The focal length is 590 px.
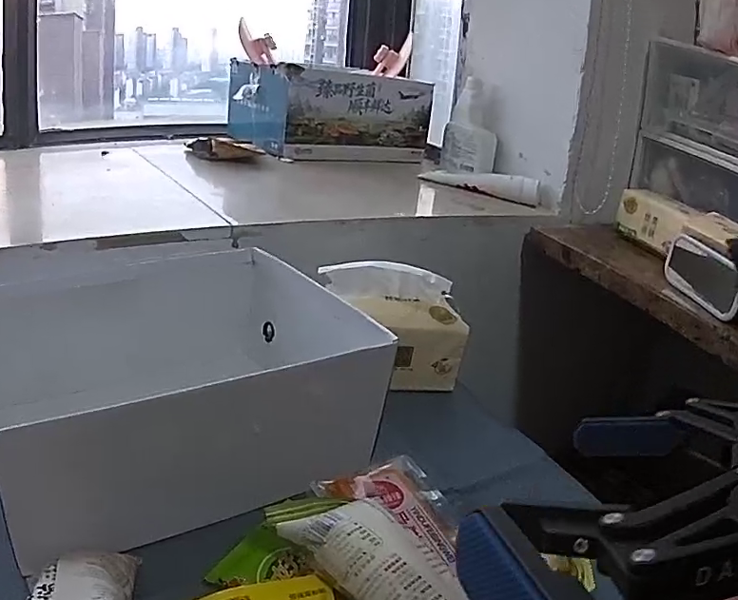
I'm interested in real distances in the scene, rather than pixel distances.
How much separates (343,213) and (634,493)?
103.9 centimetres

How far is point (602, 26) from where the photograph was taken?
792 mm

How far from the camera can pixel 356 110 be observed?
969 mm

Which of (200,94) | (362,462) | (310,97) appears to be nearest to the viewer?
(362,462)

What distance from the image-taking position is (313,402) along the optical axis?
1.295 ft

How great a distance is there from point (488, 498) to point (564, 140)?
2.014ft

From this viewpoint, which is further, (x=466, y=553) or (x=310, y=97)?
(x=310, y=97)

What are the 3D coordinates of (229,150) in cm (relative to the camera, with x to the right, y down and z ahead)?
(-20.4, -23.0, 85.6)

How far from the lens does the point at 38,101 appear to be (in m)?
0.90

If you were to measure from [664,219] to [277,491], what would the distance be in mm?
714

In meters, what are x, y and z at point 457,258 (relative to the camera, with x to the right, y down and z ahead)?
(0.123, -0.057, 0.798)

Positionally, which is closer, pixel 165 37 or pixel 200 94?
pixel 165 37

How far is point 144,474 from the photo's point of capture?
32.2 centimetres

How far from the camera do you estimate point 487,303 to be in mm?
875

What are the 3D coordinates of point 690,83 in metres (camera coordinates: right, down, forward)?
(0.580, -0.370, 0.857)

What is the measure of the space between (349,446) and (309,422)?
5.7 cm

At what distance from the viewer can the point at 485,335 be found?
903mm

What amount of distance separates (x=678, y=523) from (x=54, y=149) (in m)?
1.00

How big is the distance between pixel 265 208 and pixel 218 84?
562 mm

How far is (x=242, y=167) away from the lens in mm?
845

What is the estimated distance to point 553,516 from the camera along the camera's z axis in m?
0.19

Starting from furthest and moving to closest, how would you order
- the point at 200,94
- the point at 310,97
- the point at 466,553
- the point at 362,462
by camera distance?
1. the point at 200,94
2. the point at 310,97
3. the point at 362,462
4. the point at 466,553
